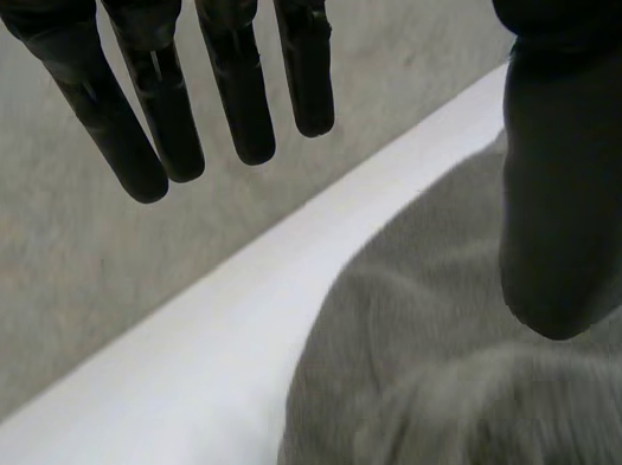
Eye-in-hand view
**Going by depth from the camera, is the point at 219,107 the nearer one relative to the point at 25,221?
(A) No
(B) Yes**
A

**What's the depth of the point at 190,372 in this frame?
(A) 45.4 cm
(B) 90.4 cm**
A

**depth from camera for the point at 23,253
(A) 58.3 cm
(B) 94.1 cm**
A

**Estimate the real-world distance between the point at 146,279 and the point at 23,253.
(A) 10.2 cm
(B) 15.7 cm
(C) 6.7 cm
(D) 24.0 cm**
B

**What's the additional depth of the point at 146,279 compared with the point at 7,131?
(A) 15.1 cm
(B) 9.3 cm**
B

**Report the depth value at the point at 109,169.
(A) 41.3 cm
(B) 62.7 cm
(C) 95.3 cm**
B

